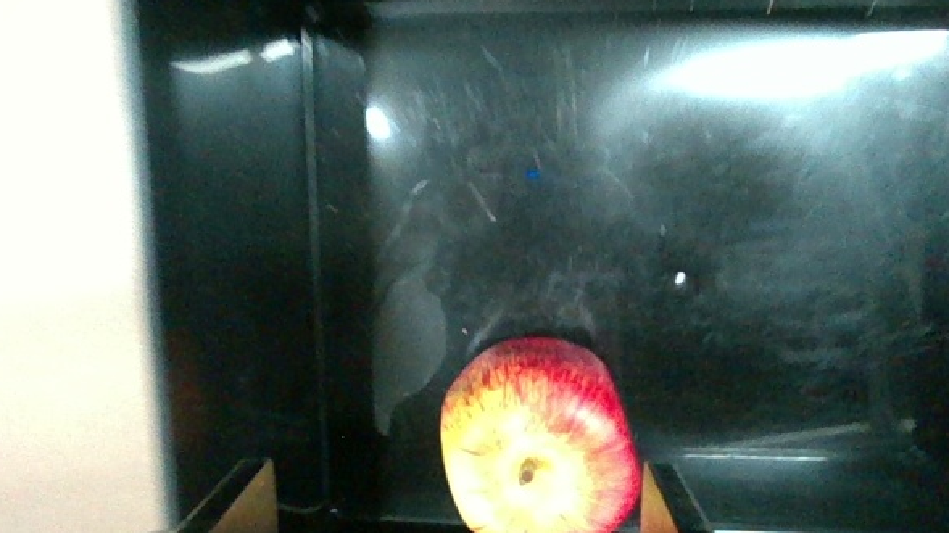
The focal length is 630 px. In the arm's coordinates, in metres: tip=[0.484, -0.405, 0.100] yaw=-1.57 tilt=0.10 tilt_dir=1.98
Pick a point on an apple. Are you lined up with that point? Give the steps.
Apple: pixel (540, 448)
Where the gripper would land: (476, 439)
Gap right in the image ~ 0.021 m
Gap up in the image ~ -0.003 m
Image right, in the arm's axes = (cos(yaw), sin(yaw)) = (cos(-1.57), sin(-1.57)) = (0.001, -1.000)
Image up, in the arm's axes = (-sin(yaw), cos(yaw)) = (1.000, 0.001)
Move = gap right * image right + gap up * image up = 0.021 * (0.001, -1.000) + (-0.003) * (1.000, 0.001) = (-0.003, -0.021) m
Target = tip + move = (0.484, -0.405) + (-0.003, -0.021) = (0.481, -0.426) m
Distance to move = sqrt((-0.003)**2 + (-0.021)**2) = 0.021 m
Lined up (within 0.02 m)? 0.021 >= 0.02, so no
